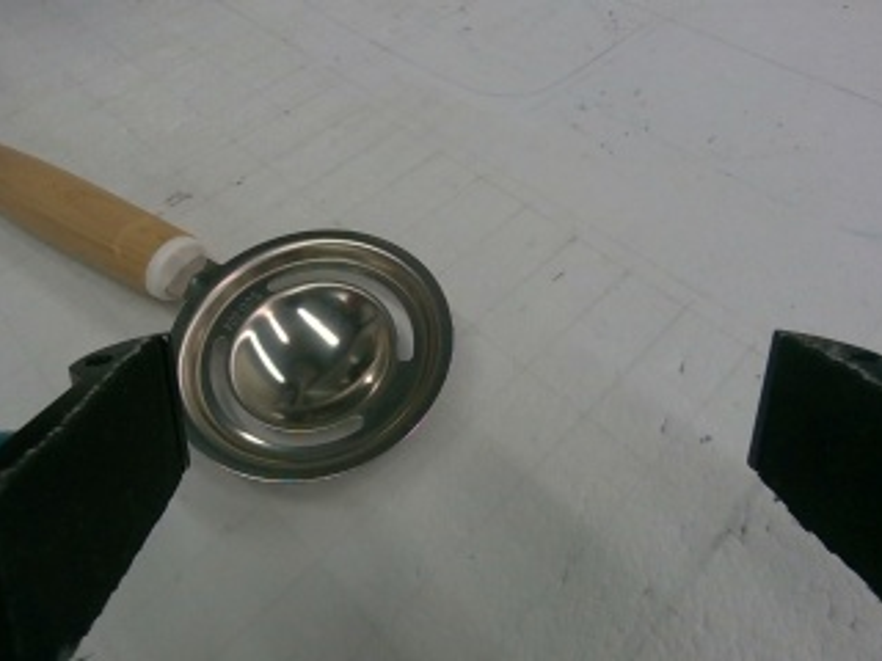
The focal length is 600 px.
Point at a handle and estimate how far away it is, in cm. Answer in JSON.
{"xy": [78, 216], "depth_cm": 17.0}
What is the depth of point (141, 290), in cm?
16.4
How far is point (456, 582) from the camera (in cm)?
12.9
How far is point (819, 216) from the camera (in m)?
0.187
